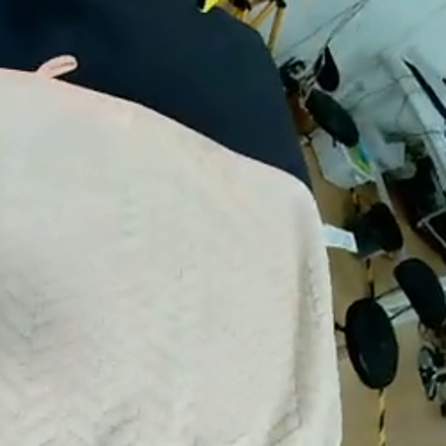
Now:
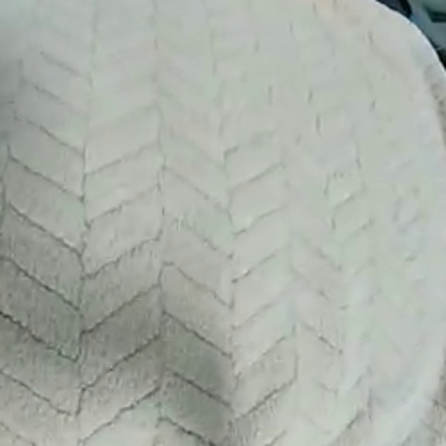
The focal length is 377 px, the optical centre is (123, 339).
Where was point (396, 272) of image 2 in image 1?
[231, 365]
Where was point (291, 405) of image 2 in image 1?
[140, 432]
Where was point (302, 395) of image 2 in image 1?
[148, 428]
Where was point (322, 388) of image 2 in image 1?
[162, 426]
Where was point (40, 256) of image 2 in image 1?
[15, 335]
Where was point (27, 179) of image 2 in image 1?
[14, 295]
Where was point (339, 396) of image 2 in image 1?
[175, 434]
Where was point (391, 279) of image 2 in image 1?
[225, 369]
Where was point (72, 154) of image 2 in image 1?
[38, 285]
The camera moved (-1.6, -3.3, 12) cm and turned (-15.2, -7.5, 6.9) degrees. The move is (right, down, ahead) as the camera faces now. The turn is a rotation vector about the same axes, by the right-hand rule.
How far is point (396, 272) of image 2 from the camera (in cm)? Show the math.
In image 1: (231, 365)
Lens distortion: too large to triangulate
Depth by eye ≈ 14.7 cm
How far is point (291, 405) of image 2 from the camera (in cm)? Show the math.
In image 1: (140, 432)
Lens distortion: too large to triangulate
Depth by eye ≈ 13.1 cm
